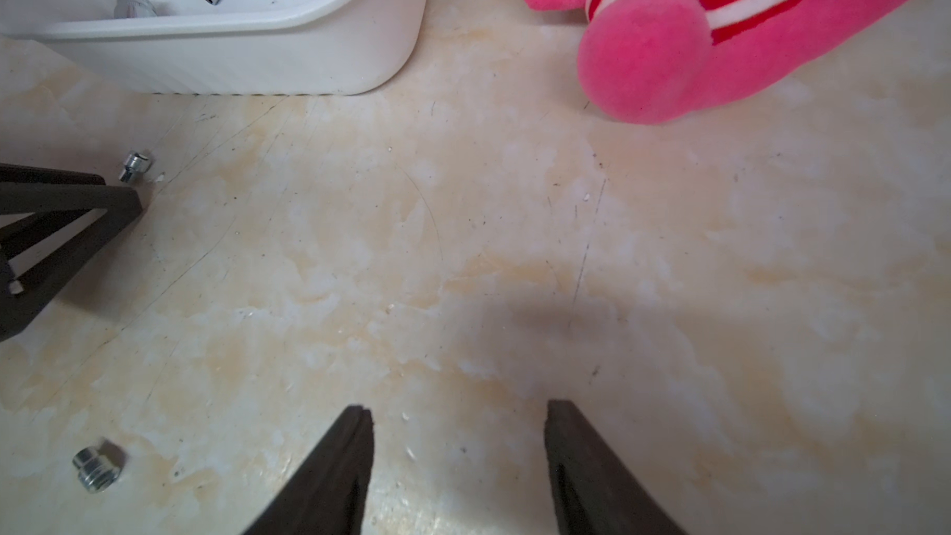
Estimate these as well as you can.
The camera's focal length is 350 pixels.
How far ahead, along the approach direction, is the plush doll from the gripper fingers in mm? No need to be exact. Say it as you would aloud.

eighty-three millimetres

In the photo, does the plush doll appear to the left of the hand? (yes/no)

no

What vertical offset, in the gripper frame, lies between the plush doll and the gripper's approach axis in mm? No need to be exact. Say it as you would aloud.

one hundred millimetres up

